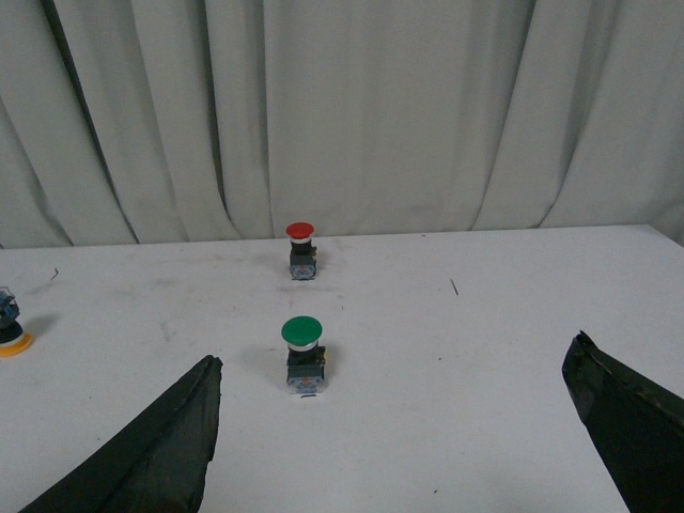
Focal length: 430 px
distance from camera to pixel 18,156? Give it in inches.
Answer: 24.1
Give me the direct distance from pixel 313,34 to pixel 18,156. Give it in inches.
Answer: 18.2
What depth would a depth sensor at the camera report for pixel 313,34? Give it in inches.
Answer: 20.6
Report the depth value at pixel 89,478. Give it in inches.
Answer: 2.5
Pixel 302,485 or pixel 114,423, which one's closer?
Answer: pixel 302,485
